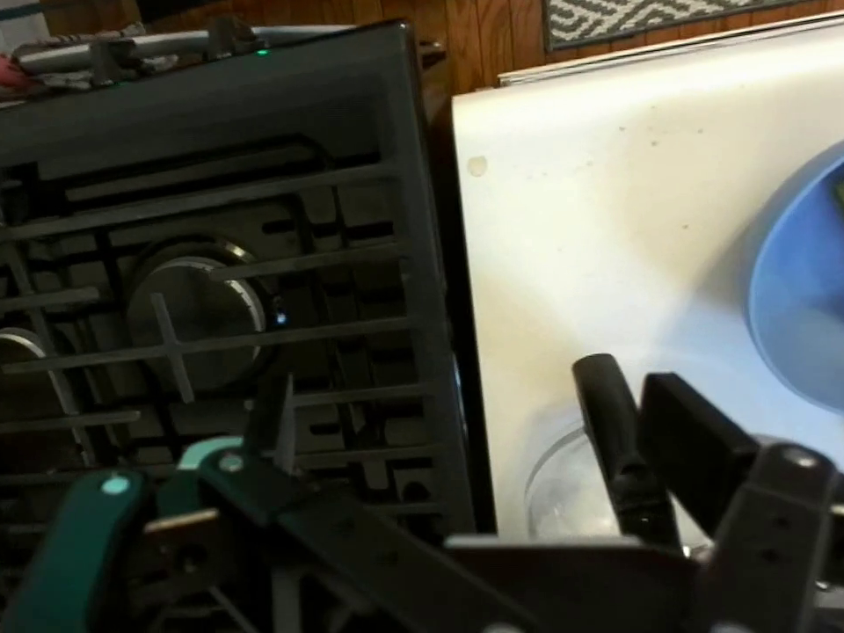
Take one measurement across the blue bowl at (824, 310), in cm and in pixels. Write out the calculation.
Actual size ≈ 14.2 cm
Edge pixels: (825, 152), (825, 407)
Size in pixels = 407 − 152 = 255 px
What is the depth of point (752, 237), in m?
0.362
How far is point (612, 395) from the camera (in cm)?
36.7
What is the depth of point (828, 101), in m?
0.363
